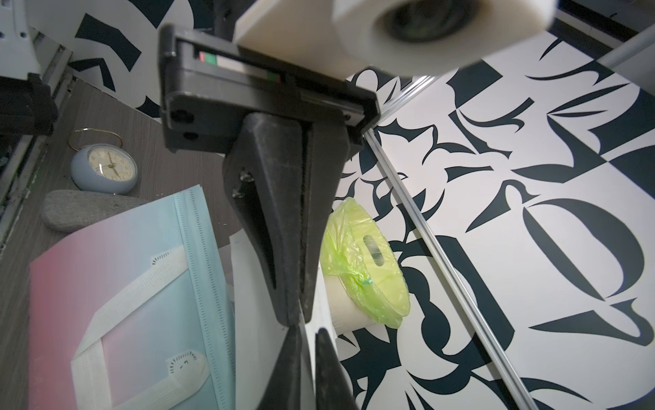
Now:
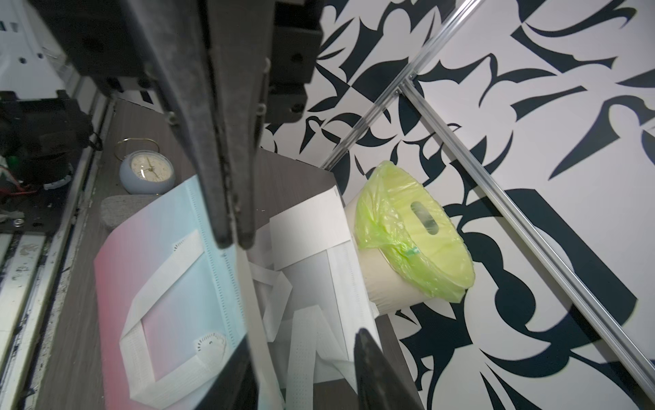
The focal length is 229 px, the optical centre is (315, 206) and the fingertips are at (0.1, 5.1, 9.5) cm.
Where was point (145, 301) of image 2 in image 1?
[111, 318]
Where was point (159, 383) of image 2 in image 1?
[121, 406]
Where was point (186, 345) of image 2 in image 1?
[158, 365]
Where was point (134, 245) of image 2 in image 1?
[99, 254]
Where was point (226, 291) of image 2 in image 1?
[208, 310]
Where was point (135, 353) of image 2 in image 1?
[90, 374]
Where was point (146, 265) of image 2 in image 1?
[114, 277]
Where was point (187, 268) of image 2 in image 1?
[166, 284]
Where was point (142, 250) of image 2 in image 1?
[110, 259]
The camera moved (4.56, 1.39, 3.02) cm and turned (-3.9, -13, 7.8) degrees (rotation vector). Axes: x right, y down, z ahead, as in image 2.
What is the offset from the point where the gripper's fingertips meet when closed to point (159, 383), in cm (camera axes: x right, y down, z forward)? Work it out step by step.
Same point in image 1: (121, 406)
Lens distortion: small
With the camera's turn undone = (121, 406) rotated by (3.9, 13, -7.8) degrees = (225, 374)
Disparity in x = 225 - 159 = 66 px
Pixels from centre = 225 - 315 = -90 px
Depth = (focal length · move right - pixels from centre · move ahead) / disparity = (229 · 4.56 - (-90) · 3.02) / 66 = (1044.24 - (-271.8)) / 66 = 1316.04 / 66 = 19.9 cm
Right of the camera ≈ -13.6 cm
Down from the camera ≈ 14.3 cm
From the fingertips = (right, down, depth) - fingertips = (-13.6, 14.3, 19.9) - (0.1, 5.1, 9.5) = (-13.7, 9.2, 10.4) cm
Would the fingertips close on that exact spot? no
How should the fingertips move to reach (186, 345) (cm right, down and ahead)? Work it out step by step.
Same point in image 1: (158, 365)
Lens distortion: small
With the camera's turn undone = (158, 365) rotated by (3.9, 13, -7.8) degrees = (247, 342)
Disparity in x = 247 - 186 = 61 px
Pixels from centre = 247 - 315 = -68 px
Depth = (focal length · move right - pixels from centre · move ahead) / disparity = (229 · 4.56 - (-68) · 3.02) / 61 = (1044.24 - (-205.36)) / 61 = 1249.6 / 61 = 20.5 cm
Right of the camera ≈ -11.5 cm
Down from the camera ≈ 11.5 cm
From the fingertips = (right, down, depth) - fingertips = (-11.5, 11.5, 20.5) - (0.1, 5.1, 9.5) = (-11.6, 6.4, 11.0) cm
Would the fingertips close on that exact spot? no
